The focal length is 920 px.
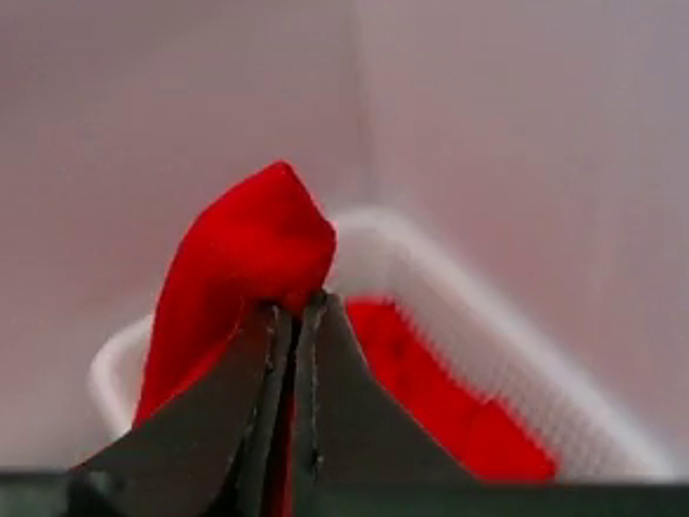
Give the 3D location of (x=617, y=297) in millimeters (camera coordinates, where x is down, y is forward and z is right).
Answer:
(22, 534, 158)

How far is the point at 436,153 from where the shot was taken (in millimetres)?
644

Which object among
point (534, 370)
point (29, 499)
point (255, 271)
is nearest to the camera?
point (29, 499)

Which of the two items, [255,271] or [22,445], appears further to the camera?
[22,445]

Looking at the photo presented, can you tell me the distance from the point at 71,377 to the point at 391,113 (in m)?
0.31

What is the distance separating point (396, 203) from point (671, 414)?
284 millimetres

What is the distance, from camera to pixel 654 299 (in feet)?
1.65

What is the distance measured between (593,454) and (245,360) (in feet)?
1.77

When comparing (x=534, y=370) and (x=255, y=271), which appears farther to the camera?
(x=534, y=370)

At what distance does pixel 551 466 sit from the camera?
64.9cm

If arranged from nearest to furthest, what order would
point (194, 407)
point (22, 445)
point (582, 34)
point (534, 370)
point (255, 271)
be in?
point (194, 407)
point (255, 271)
point (582, 34)
point (534, 370)
point (22, 445)

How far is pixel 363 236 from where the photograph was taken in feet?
2.49

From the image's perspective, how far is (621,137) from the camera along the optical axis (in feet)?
1.52

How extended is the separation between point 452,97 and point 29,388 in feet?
1.22

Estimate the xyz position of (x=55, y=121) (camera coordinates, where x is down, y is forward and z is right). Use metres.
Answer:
(-0.086, 0.572, -0.181)

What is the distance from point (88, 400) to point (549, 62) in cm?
44.2

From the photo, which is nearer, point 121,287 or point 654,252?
point 654,252

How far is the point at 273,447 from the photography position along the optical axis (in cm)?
9.1

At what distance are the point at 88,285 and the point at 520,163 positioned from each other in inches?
12.46

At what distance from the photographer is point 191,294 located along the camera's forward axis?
15.2 cm

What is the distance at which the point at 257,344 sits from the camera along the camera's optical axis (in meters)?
0.12

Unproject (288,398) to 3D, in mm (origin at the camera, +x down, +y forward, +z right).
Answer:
(16, 105, -6)

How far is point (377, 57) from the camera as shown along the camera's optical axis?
25.69 inches
